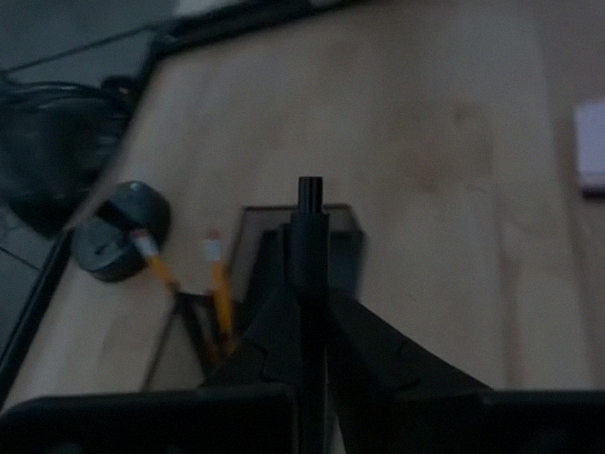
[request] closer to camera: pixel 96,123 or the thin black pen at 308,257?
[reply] The thin black pen at 308,257.
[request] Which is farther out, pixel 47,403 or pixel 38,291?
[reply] Pixel 38,291.
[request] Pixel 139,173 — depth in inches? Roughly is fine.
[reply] 21 in.
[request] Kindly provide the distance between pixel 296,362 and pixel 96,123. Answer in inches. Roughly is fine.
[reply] 10 in.
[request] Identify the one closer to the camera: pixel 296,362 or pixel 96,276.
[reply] Pixel 296,362.
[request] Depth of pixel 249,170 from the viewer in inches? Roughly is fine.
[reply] 18 in.
